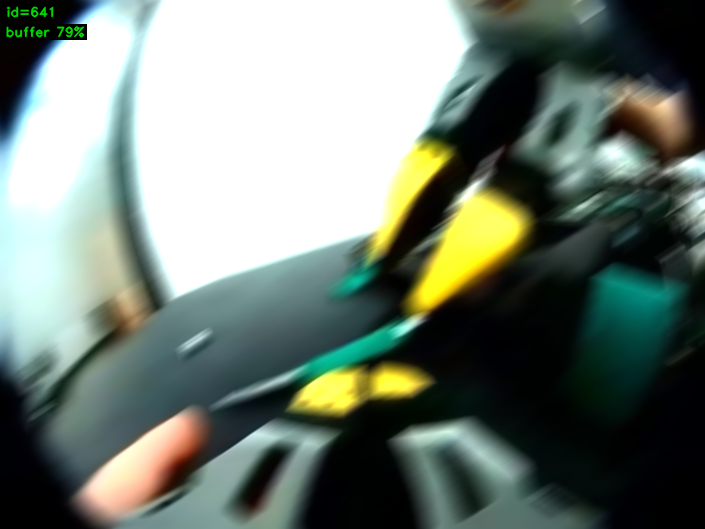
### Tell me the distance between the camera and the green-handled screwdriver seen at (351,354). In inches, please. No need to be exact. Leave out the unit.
4

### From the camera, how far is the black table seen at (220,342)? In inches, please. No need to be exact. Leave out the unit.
8

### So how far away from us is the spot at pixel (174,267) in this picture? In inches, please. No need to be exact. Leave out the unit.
19

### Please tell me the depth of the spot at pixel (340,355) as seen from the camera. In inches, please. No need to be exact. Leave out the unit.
4

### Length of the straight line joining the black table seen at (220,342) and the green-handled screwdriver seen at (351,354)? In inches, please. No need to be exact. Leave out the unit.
6

